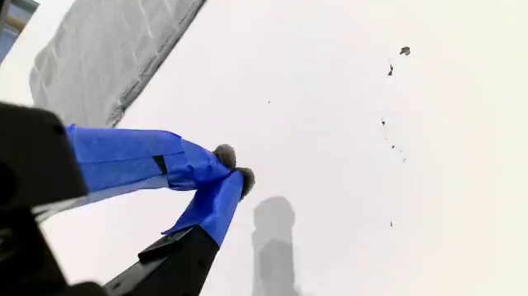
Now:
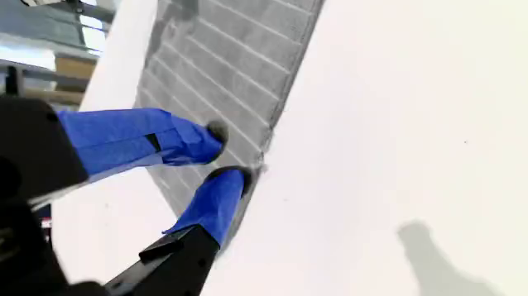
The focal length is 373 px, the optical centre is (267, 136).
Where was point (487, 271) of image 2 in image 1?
[238, 237]
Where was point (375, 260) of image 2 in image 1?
[158, 211]
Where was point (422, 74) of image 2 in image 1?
[261, 18]
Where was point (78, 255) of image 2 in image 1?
out of view
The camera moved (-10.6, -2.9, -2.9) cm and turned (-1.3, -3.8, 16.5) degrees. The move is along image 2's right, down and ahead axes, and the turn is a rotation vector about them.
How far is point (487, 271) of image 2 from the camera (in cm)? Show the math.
In image 1: (238, 237)
Lens distortion: small
Without the rotation = (238, 237) rotated by (1.3, 3.8, -16.5) degrees = (291, 229)
Shift in x = 291 - 487 = -196 px
Pixels from centre = 291 - 267 = 24 px
Depth = (focal length * move right - pixels from centre * move ahead) / shift = (373 * (-10.6) - 24 * (-2.9)) / (-196) = (-3953.8 - (-69.6)) / (-196) = -3884.2 / (-196) = 19.8 cm
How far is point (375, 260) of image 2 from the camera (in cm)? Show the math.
In image 1: (158, 211)
Lens distortion: small
Without the rotation = (158, 211) rotated by (1.3, 3.8, -16.5) degrees = (208, 225)
Shift in x = 208 - 375 = -167 px
Pixels from centre = 208 - 267 = -59 px
Depth = (focal length * move right - pixels from centre * move ahead) / shift = (373 * (-10.6) - (-59) * (-2.9)) / (-167) = (-3953.8 - 171.1) / (-167) = -4124.9 / (-167) = 24.7 cm
